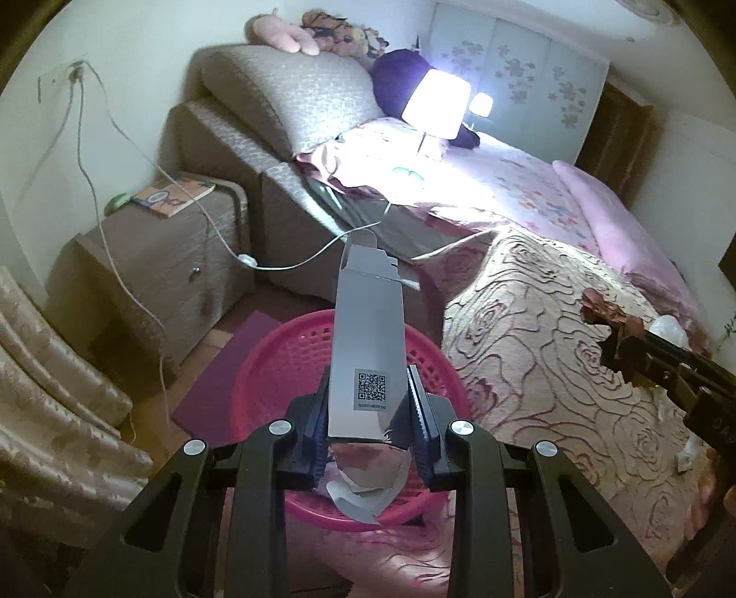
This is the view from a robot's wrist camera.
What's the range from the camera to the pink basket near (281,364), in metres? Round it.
approximately 0.27 m
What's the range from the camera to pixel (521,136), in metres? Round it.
approximately 2.64 m
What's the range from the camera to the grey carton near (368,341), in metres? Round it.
approximately 0.11 m
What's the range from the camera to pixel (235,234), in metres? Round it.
approximately 0.76 m
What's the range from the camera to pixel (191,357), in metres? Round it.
approximately 0.78 m
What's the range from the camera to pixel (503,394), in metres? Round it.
approximately 0.19 m
